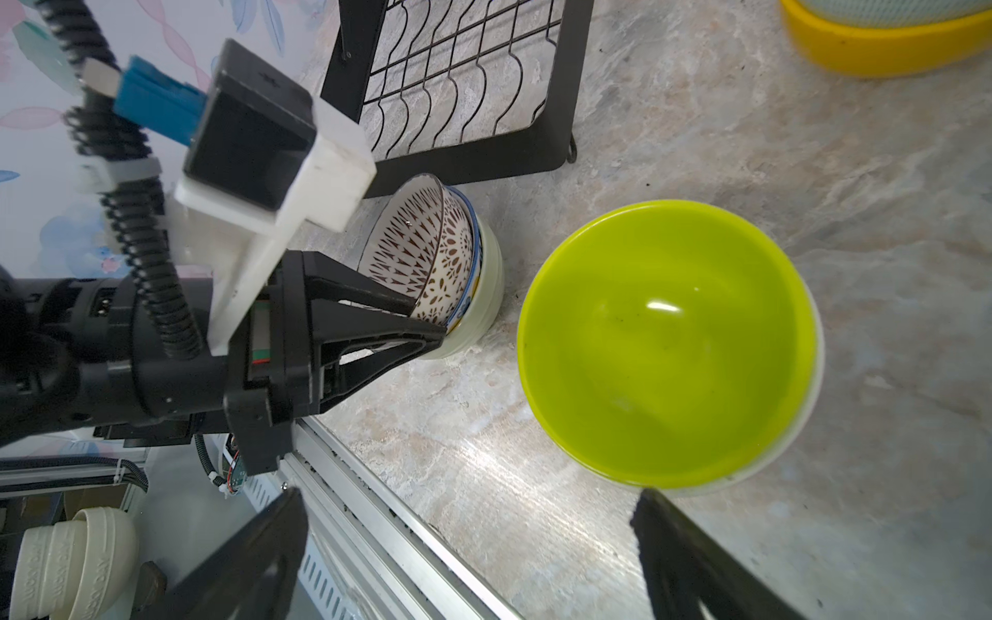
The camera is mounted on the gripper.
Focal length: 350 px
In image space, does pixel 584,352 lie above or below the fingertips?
Pixel 584,352 appears above the fingertips in the photo.

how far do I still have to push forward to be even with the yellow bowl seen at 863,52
The forward offset of the yellow bowl seen at 863,52 from the gripper's fingertips along the gripper's axis is 13 cm.

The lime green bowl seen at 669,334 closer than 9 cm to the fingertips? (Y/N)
N.

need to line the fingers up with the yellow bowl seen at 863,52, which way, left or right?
In the photo, the yellow bowl seen at 863,52 is found to the right of the gripper.

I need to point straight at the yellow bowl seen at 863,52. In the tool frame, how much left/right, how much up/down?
The in-plane displacement from the gripper axis to the yellow bowl seen at 863,52 amounts to 18 cm right and 11 cm up.

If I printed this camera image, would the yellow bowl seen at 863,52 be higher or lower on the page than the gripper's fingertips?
The yellow bowl seen at 863,52 is higher in the camera image.

